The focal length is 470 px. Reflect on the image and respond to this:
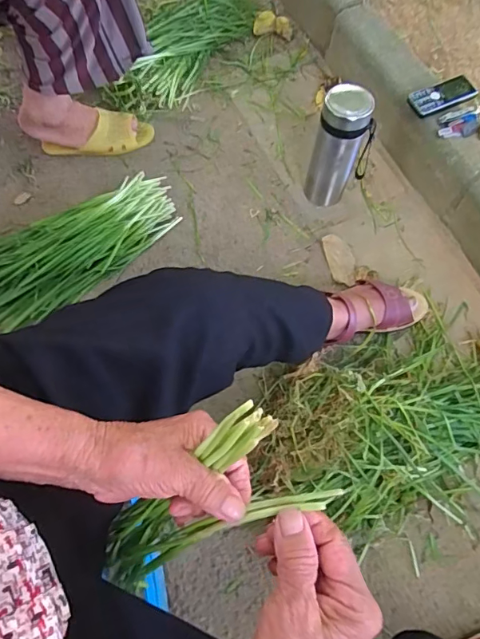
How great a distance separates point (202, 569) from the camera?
70.1 cm

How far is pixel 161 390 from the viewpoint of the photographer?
429 millimetres

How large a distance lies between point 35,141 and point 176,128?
309 millimetres

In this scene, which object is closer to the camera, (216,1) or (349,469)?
(349,469)

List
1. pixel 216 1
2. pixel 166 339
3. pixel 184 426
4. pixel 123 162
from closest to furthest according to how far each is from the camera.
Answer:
pixel 184 426, pixel 166 339, pixel 123 162, pixel 216 1

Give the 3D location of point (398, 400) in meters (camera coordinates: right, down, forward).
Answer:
(0.253, 0.130, 0.742)

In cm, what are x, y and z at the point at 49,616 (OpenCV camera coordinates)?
(-10.7, 16.7, 26.3)

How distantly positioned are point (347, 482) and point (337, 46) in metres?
0.96

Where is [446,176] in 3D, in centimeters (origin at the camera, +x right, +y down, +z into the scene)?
(40.2, -27.9, 90.7)

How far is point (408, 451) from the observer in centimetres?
71.8

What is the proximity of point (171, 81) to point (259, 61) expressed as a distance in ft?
0.79

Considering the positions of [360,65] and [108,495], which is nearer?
[108,495]

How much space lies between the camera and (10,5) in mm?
703

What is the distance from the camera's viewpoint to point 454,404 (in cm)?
75.9

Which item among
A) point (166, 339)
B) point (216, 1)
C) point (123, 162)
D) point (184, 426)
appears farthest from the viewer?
point (216, 1)

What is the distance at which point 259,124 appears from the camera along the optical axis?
3.535ft

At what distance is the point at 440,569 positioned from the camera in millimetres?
715

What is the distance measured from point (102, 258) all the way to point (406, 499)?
0.68 metres

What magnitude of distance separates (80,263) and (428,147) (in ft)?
2.36

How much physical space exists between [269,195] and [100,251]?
0.37 meters

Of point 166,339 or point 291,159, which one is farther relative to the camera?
point 291,159

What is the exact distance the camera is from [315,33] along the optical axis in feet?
3.84

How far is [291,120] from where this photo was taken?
108.0 cm
